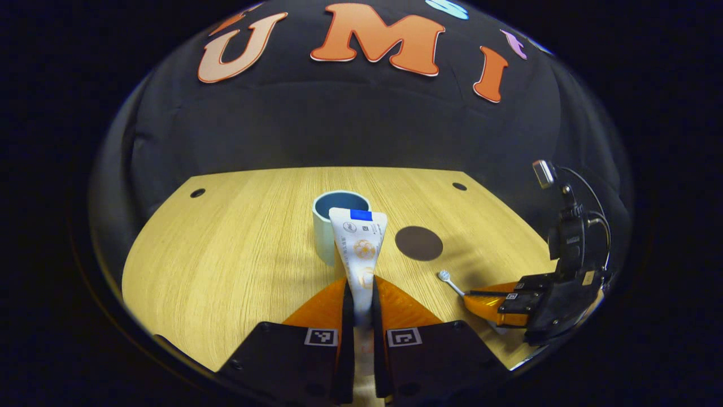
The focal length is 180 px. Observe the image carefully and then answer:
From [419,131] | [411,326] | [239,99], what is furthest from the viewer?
[419,131]

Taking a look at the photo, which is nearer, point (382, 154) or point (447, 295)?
point (447, 295)

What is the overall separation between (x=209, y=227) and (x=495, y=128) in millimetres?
1007

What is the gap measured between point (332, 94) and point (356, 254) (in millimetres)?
484

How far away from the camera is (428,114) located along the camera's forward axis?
0.481 m

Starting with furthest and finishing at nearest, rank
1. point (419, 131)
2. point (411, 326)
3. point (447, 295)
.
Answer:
point (419, 131) → point (447, 295) → point (411, 326)

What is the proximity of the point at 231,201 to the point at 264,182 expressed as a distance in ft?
0.417

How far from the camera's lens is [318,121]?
0.457 meters

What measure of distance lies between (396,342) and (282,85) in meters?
0.587

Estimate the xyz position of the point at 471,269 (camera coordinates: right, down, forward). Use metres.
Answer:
(0.217, 0.137, 0.287)

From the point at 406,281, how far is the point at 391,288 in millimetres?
163

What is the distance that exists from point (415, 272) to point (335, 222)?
20.8cm

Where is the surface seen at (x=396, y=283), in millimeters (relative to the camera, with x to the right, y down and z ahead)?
(57, 138, 262)

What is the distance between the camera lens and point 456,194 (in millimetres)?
542

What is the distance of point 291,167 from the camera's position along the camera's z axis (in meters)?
0.552

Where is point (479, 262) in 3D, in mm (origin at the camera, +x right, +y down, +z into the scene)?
(247, 130, 302)

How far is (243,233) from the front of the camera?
12.20 inches

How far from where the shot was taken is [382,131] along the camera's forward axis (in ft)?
1.685

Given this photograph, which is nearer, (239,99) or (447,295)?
(447,295)

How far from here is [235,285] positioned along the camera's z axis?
0.213 metres

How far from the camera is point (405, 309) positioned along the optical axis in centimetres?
9.3

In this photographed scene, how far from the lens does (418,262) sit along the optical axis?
0.979ft

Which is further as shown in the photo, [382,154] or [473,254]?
[382,154]
